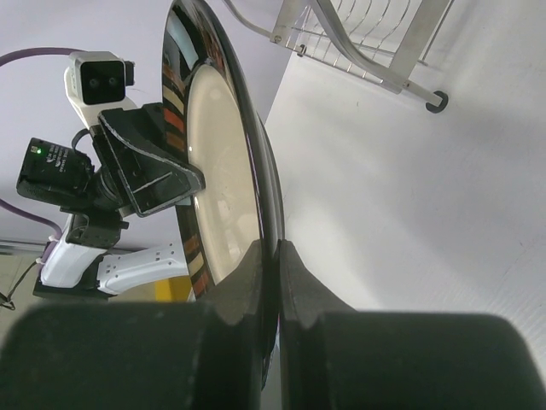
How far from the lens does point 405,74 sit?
33.7 centimetres

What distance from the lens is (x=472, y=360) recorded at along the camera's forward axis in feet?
0.098

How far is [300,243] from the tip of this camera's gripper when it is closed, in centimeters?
41.9

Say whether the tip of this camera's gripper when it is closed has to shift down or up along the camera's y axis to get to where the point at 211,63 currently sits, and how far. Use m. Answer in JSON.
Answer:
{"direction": "up", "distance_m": 0.104}

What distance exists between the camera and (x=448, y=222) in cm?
33.4

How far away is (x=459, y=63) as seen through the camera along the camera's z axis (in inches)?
13.87

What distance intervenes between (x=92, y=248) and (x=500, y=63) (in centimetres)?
52.8

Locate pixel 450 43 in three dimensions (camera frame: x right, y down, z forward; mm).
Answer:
(196, -185, 366)

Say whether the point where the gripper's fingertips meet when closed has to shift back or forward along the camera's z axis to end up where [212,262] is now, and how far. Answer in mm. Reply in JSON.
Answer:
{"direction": "forward", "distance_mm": 122}

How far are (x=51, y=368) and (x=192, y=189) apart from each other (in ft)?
0.779

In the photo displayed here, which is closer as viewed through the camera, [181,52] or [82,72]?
[181,52]

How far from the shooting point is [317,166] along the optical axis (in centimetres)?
55.5

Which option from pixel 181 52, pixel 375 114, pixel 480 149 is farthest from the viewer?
pixel 375 114

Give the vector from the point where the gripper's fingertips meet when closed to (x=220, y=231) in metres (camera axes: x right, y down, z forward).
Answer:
(-0.040, -0.001, 0.110)

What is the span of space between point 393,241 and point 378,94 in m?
0.205

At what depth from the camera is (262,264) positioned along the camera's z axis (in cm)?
11.1

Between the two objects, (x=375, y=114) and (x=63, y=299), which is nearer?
(x=375, y=114)

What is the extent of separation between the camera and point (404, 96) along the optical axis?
16.23 inches

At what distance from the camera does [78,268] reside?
51.7 centimetres

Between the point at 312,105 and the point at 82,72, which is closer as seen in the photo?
the point at 82,72

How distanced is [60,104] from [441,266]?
0.722 metres

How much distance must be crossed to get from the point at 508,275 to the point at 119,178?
1.147 feet

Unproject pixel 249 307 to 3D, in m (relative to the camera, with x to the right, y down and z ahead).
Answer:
(-0.006, 0.022, 0.076)

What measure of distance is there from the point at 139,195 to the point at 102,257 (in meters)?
0.372

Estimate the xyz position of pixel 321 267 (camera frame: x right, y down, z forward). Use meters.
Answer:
(0.071, 0.088, 0.504)

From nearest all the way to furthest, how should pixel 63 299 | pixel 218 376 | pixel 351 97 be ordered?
pixel 218 376, pixel 351 97, pixel 63 299

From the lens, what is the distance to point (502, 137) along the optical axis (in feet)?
0.989
